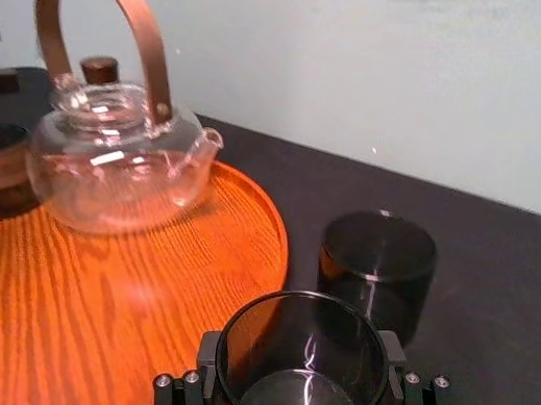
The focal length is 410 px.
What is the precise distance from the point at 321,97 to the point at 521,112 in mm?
196

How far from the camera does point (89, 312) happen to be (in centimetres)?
25.6

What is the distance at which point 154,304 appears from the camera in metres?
0.261

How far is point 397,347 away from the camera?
0.536 feet

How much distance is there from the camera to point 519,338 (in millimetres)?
236

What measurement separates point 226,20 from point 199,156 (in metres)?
0.266

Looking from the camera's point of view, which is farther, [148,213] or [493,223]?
[493,223]

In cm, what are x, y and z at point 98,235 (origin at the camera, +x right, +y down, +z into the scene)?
(-13.5, 2.6, 32.6)

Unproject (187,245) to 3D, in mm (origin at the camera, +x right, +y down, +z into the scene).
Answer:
(-63, 33, 314)

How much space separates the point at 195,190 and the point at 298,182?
0.119 metres

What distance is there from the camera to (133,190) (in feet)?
0.991

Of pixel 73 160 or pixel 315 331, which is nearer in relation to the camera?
pixel 315 331

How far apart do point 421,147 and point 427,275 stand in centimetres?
23.0

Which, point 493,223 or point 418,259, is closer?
point 418,259

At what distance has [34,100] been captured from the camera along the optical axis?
63.0 cm

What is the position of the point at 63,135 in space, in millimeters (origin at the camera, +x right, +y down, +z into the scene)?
(-151, -48, 306)

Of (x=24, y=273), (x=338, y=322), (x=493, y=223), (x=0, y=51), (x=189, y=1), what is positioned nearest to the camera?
(x=338, y=322)

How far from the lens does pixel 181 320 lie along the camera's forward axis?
0.249 metres

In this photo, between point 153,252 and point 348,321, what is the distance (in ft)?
0.586

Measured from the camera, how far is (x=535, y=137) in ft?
1.115

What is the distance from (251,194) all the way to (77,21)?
49.7cm

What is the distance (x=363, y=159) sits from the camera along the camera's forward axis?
0.452 m

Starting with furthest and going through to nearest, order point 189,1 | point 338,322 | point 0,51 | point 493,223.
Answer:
point 0,51 > point 189,1 > point 493,223 > point 338,322
